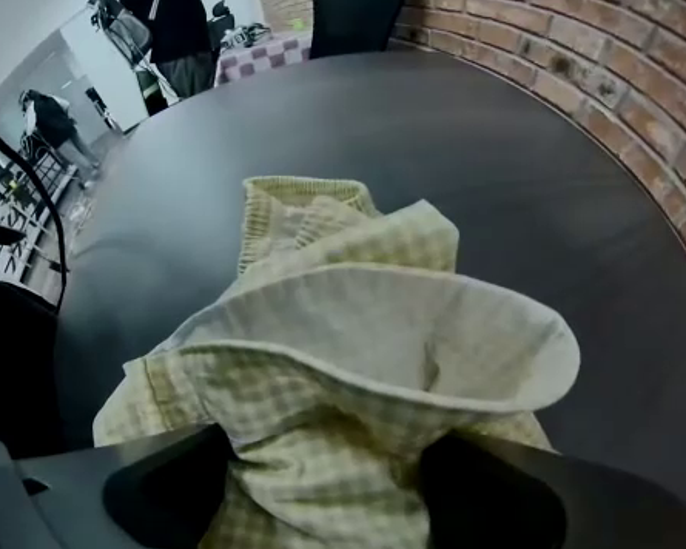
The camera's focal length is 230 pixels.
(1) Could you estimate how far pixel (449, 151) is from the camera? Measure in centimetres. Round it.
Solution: around 21 centimeters
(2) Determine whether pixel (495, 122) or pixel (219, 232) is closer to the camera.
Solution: pixel (219, 232)
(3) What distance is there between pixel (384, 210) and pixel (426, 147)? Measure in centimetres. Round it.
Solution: around 10 centimeters
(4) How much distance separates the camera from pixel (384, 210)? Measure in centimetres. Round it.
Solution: around 17 centimeters
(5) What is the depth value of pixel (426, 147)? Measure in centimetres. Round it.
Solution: around 21 centimeters
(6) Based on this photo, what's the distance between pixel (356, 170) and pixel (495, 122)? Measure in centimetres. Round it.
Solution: around 22 centimeters
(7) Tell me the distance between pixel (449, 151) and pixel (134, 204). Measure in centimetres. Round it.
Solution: around 34 centimeters
